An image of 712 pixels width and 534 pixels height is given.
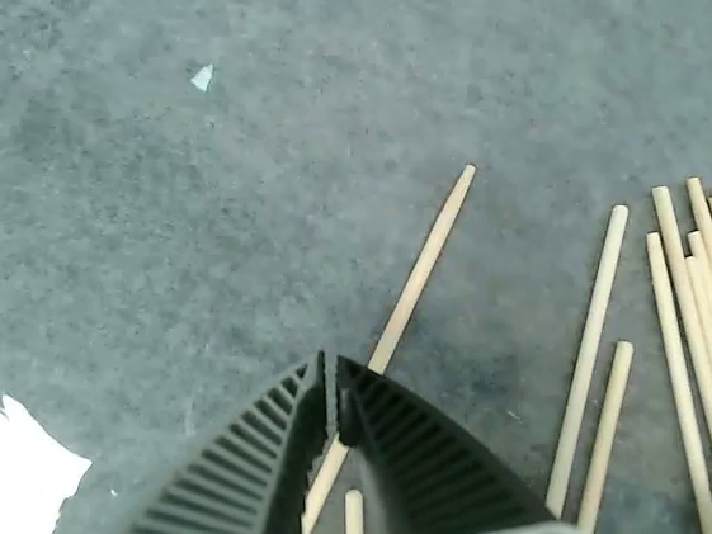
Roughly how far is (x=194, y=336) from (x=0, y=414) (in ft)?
0.193

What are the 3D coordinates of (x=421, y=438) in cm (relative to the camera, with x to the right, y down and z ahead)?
(1.2, 3.0, 9.9)

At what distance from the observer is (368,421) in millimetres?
107

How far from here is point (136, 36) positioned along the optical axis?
0.636ft

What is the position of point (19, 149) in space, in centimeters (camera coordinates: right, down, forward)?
(-10.4, -3.7, 18.2)

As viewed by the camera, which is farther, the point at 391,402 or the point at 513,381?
the point at 513,381

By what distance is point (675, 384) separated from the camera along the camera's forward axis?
218 mm

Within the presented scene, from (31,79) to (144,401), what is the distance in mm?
108

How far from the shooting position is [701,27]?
245 mm

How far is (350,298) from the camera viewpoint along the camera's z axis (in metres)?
0.197

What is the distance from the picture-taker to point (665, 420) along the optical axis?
21.7 centimetres

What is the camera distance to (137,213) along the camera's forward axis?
0.186 m

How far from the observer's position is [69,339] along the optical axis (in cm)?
17.7

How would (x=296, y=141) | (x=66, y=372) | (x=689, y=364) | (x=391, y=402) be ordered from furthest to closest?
1. (x=689, y=364)
2. (x=296, y=141)
3. (x=66, y=372)
4. (x=391, y=402)

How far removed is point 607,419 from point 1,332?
205 mm

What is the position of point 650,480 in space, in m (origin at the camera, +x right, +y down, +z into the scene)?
(0.110, 0.080, 0.212)

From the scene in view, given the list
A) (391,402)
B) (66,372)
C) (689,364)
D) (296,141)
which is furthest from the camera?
(689,364)

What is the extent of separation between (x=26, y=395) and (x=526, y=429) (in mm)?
164

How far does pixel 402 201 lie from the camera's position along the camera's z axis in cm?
20.6

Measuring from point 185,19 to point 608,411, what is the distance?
20.4 centimetres

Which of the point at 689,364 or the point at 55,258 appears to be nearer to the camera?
the point at 55,258

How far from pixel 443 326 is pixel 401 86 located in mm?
89

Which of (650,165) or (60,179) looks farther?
(650,165)
